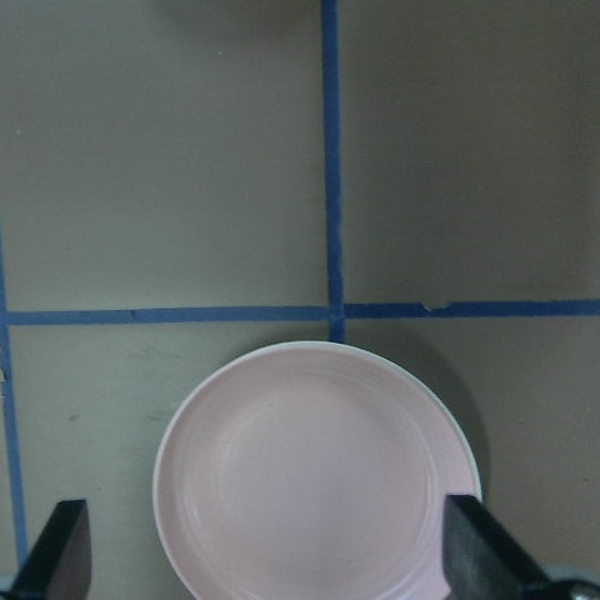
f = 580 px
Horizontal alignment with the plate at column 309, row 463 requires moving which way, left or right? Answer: right
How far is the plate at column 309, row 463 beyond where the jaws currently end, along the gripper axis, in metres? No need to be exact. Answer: 0.23 metres
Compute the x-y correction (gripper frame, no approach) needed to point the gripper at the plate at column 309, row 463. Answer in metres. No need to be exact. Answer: 0.05 metres to the right, 0.08 metres down
